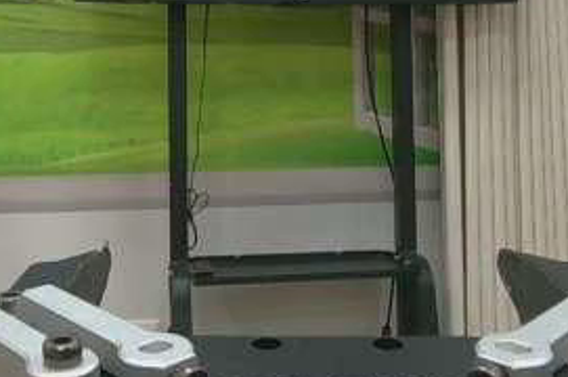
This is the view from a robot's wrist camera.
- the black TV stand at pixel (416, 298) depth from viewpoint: 1856 millimeters
